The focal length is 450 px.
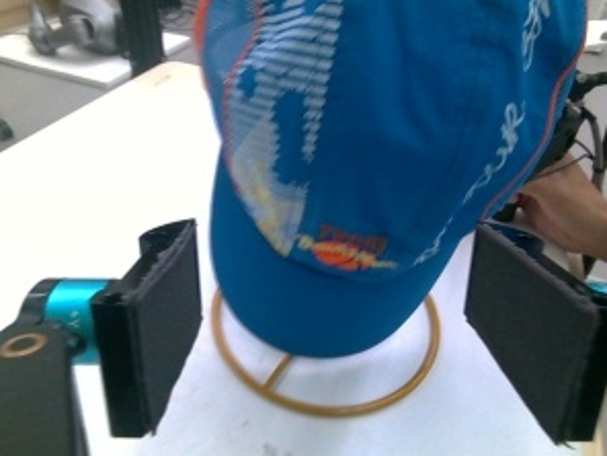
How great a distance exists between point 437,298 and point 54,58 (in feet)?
7.942

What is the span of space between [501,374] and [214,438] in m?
0.187

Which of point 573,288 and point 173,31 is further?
point 173,31

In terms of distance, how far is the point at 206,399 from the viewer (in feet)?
0.873

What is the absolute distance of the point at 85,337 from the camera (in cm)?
7.5

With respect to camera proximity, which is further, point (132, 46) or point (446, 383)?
point (132, 46)

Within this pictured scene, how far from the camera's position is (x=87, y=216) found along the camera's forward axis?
38.4 cm

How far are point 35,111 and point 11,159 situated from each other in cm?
159.2

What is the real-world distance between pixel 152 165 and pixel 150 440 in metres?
0.283

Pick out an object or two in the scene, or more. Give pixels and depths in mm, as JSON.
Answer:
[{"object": "cap", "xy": [370, 138], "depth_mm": 130}]

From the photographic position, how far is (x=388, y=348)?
303 mm

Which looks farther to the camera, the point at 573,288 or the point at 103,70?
the point at 103,70

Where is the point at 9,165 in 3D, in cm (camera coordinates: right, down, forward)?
(-31.5, -6.7, 46.6)

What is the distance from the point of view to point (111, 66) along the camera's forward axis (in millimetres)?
2109

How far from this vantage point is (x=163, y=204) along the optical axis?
0.404m

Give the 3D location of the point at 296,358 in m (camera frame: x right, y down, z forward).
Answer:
(-0.005, 0.085, 0.291)

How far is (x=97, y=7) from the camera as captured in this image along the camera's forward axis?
2.091 metres

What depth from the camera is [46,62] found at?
2.111 meters
